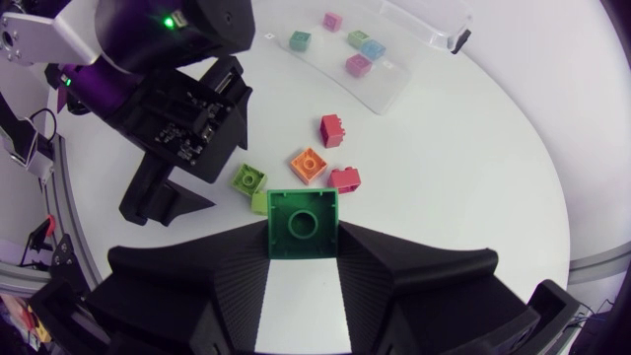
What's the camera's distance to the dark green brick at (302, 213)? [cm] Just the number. 10.0
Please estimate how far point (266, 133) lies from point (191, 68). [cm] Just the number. 21.3
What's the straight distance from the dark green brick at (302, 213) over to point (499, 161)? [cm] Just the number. 42.0
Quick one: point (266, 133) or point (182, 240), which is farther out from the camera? point (266, 133)
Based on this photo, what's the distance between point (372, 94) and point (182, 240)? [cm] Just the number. 34.0
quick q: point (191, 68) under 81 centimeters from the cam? yes
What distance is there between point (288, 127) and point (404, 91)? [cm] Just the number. 21.2
